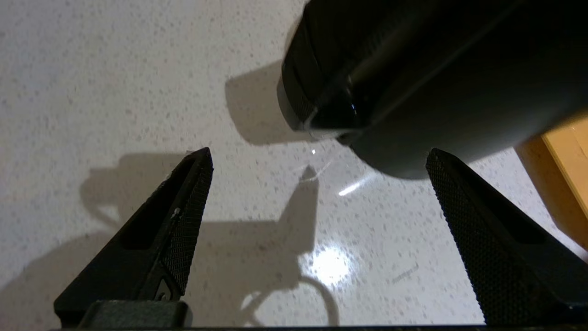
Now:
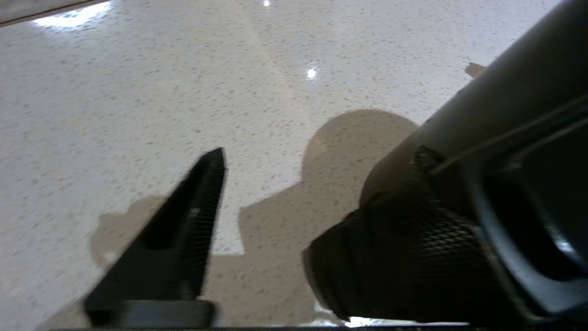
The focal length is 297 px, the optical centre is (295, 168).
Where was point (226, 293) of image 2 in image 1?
[244, 118]
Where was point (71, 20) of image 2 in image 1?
out of view
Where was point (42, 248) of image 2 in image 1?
[89, 56]
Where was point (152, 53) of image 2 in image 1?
out of view
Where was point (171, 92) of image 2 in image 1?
out of view
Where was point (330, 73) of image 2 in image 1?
out of view
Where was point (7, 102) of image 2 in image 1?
out of view
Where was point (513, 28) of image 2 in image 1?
out of view
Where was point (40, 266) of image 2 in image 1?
[87, 70]
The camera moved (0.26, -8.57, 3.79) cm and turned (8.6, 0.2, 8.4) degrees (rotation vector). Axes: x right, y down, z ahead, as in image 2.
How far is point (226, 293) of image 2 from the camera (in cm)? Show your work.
Match in image 1: (244, 118)
Lens distortion: small
With the camera's turn undone = (244, 118) rotated by (-8.6, -0.2, -8.4) degrees = (240, 171)
Shift in y = 171 − 293 = -122 px
Pixels from centre = 171 − 168 = 3 px
Depth = (focal length × move down − pixels from centre × move ahead) / shift = (297 × (-8.57) − 3 × 3.79) / (-122) = (-2545.29 − 11.37) / (-122) = -2556.66 / (-122) = 21.0 cm
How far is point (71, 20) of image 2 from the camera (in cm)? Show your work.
Match in image 1: out of view, so can't triangulate
Depth ≈ 26.8 cm
